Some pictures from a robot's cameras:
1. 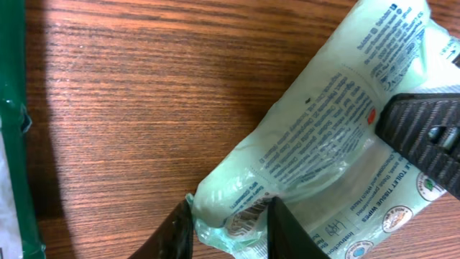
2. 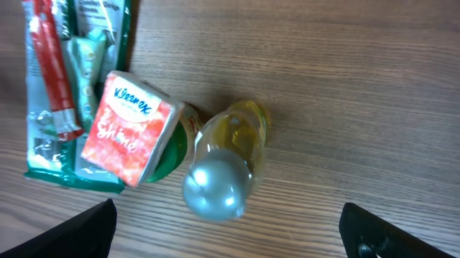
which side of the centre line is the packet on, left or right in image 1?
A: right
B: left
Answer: A: right
